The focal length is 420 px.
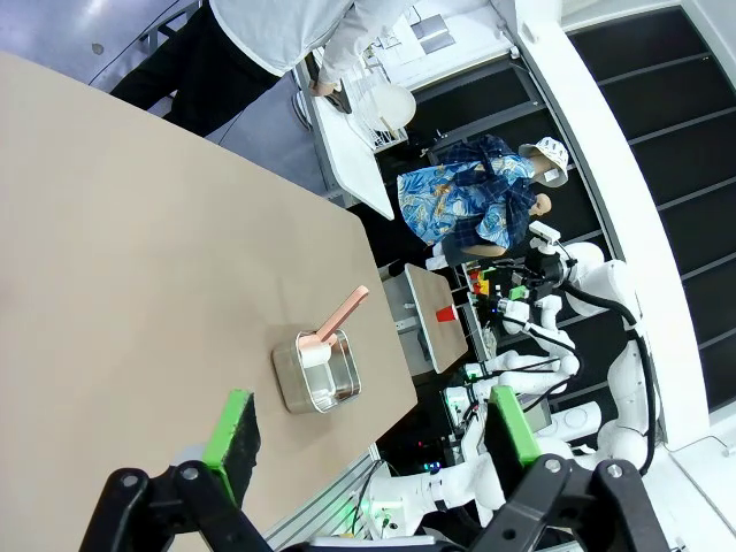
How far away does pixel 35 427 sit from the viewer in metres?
0.253

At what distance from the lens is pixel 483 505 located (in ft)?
2.945

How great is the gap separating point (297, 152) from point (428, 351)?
1.773 meters

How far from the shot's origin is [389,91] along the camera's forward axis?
1.669 metres

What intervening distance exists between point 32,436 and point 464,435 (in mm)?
2084

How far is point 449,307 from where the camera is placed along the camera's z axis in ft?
8.175

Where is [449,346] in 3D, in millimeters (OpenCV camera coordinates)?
(482, 375, 2377)

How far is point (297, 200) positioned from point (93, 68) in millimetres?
1386

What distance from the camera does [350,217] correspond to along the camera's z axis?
1.183 metres

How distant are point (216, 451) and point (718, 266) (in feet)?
15.848

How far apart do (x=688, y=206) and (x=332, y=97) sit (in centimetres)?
394.5

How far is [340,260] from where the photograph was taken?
1.003 m

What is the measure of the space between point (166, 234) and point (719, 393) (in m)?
5.005

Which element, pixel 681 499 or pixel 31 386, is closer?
pixel 31 386

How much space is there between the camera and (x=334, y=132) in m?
1.381

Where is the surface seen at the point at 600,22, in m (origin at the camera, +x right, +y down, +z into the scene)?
(2.711, -2.997, 3.617)

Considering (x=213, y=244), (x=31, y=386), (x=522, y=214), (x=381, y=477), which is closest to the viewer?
(x=31, y=386)

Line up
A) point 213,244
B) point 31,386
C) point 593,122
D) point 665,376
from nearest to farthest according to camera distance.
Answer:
point 31,386 < point 213,244 < point 665,376 < point 593,122

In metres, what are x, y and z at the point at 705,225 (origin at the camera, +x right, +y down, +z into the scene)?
(3.510, -0.580, 3.280)

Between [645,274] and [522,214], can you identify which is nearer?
[522,214]

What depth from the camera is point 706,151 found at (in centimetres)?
324.0

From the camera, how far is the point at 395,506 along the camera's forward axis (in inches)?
37.79

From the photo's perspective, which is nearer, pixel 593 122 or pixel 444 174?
pixel 444 174
